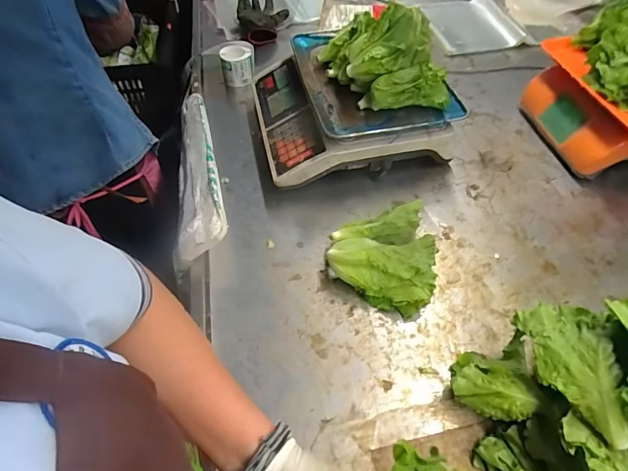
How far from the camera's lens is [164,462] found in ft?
0.76

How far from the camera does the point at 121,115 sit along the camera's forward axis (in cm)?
68.7

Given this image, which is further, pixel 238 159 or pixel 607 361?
pixel 238 159

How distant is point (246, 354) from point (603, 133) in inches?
25.69

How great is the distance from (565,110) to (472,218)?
273mm

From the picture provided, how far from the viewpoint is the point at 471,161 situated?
0.73 m

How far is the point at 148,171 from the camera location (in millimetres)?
801

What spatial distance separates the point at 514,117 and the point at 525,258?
353 millimetres

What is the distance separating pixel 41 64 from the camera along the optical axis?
1.936ft

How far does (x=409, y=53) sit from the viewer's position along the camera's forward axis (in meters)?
0.60

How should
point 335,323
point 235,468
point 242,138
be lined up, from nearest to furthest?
point 235,468 → point 335,323 → point 242,138

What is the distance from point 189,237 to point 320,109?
29.8 centimetres

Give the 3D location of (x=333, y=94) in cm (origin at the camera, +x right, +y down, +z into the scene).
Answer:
(3.4, -24.9, 70.6)

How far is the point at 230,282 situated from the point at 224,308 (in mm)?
43

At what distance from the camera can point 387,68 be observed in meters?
0.62

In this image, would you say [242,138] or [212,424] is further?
[242,138]

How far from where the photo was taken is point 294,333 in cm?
54.3

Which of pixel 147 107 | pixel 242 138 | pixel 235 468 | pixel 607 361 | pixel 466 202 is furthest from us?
pixel 147 107

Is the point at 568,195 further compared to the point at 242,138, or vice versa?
the point at 242,138

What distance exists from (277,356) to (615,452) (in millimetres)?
350

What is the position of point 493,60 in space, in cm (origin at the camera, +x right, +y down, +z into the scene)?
(42.9, -41.8, 96.1)

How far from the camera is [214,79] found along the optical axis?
2.917ft

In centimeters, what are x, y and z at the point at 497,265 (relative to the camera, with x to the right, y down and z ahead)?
(27.0, 4.4, 60.2)
